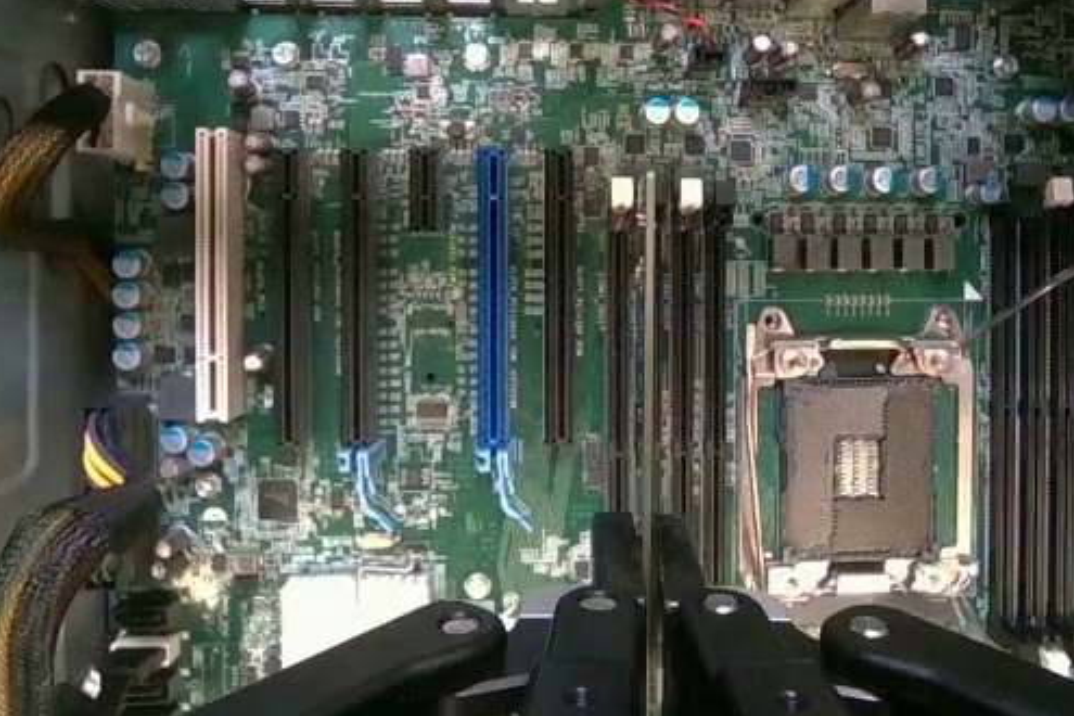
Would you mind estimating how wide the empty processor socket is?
4.8cm.

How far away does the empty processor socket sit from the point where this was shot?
27.2cm.

